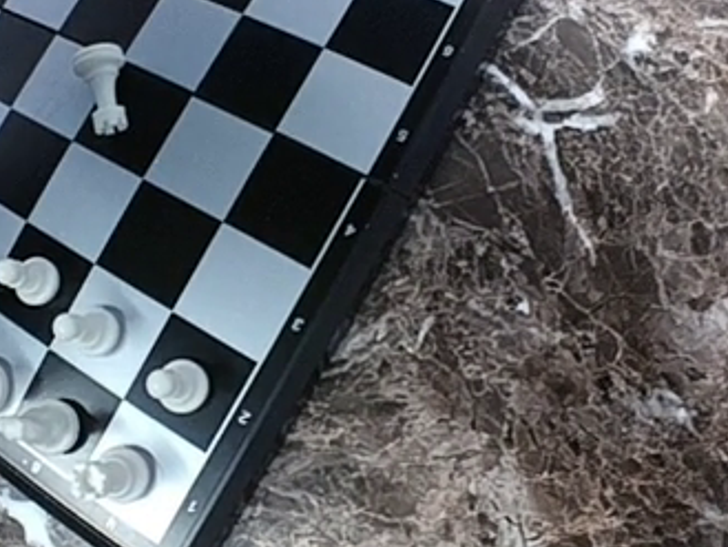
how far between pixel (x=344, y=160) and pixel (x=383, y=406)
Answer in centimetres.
About 7.6 centimetres
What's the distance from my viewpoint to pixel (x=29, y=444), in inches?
About 8.5 inches
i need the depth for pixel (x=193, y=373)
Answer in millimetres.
About 219 millimetres
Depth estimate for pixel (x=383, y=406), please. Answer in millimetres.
About 231 millimetres
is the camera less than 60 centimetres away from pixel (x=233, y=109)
Yep
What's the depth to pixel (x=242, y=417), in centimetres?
About 21.9 centimetres
